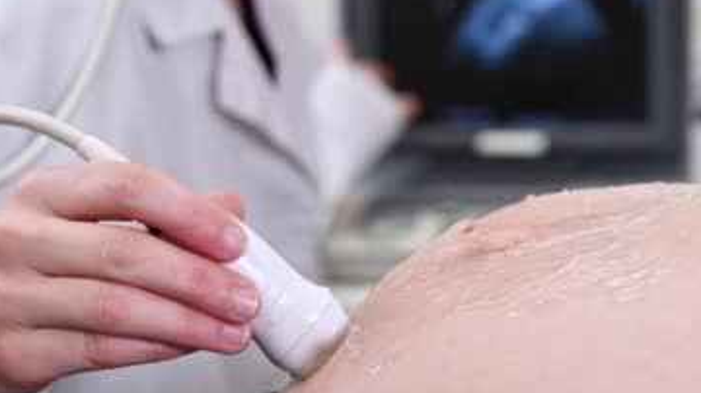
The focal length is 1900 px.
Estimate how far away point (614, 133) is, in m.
1.87
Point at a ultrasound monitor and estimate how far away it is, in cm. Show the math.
Location: (530, 30)
Edges: (347, 2), (678, 53)
Apparent size = sqrt((678 - 347)^2 + (53 - 2)^2) = 335 px
True size ≈ 33.0 cm
Depth = focal length * true size / apparent size = 1900 * 33.0 / 335 = 187.2 cm
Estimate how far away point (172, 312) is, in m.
1.06
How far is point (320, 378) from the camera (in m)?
1.09
